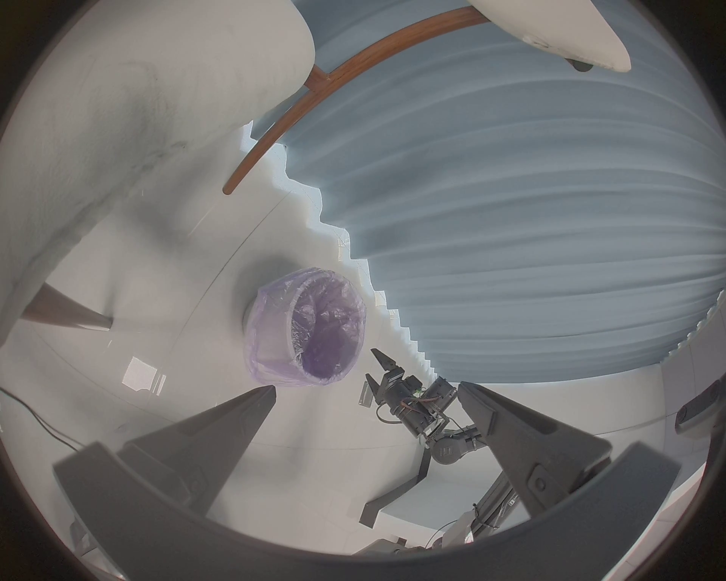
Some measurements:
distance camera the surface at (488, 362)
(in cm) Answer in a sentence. The surface at (488, 362) sits 132.2 centimeters from the camera.
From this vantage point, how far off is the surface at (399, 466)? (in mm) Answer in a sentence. The range from the camera to the surface at (399, 466) is 1144 millimeters.
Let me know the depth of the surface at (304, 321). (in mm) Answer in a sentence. The surface at (304, 321) sits 445 millimeters from the camera.
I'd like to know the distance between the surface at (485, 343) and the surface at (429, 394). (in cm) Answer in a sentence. The surface at (485, 343) and the surface at (429, 394) are 102.4 centimeters apart.
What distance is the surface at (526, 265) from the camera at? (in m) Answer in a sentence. The camera is separated from the surface at (526, 265) by 0.585 meters.
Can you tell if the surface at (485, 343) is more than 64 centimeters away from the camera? yes
